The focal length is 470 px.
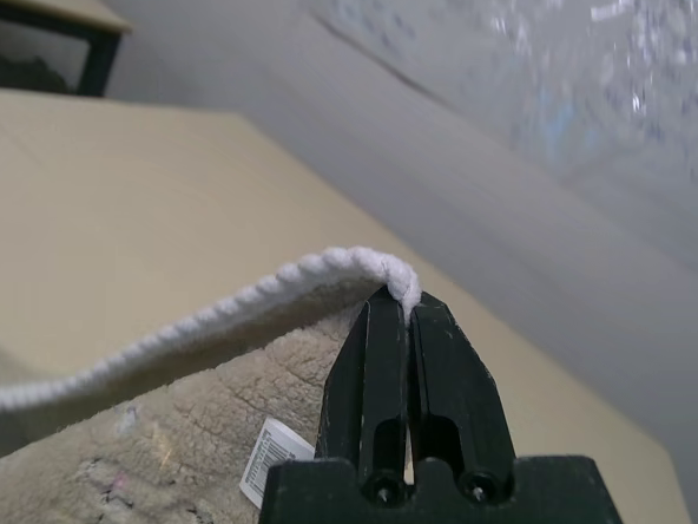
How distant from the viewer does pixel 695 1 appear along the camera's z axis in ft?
3.054

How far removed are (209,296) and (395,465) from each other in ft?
1.596

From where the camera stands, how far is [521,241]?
1.176 metres

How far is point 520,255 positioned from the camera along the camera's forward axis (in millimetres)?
1185

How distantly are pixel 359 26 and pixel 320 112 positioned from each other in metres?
0.248

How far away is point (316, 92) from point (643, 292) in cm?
99.1

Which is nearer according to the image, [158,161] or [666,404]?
[158,161]

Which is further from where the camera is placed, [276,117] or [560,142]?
[276,117]

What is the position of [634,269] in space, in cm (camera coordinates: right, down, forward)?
(67.4, 1.8, 108.4)

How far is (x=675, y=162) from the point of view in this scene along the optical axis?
100.4 centimetres

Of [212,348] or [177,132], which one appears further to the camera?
[177,132]

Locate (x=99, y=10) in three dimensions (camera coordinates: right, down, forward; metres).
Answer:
(-0.638, -0.644, 1.181)

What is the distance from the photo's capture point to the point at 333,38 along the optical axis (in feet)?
4.144

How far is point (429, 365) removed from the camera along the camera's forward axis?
8.9 centimetres

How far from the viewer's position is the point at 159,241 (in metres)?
0.563

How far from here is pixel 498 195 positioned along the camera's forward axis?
3.853 ft

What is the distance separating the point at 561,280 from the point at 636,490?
538 millimetres

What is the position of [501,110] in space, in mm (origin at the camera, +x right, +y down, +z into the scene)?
(371, -368, 1125)

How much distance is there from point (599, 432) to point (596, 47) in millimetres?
809

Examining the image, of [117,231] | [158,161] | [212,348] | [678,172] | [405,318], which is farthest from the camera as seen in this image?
[678,172]

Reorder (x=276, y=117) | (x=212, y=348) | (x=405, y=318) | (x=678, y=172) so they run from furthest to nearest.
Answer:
(x=276, y=117) > (x=678, y=172) > (x=212, y=348) > (x=405, y=318)

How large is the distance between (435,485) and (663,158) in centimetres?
119.5

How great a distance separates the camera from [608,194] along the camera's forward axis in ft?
3.510
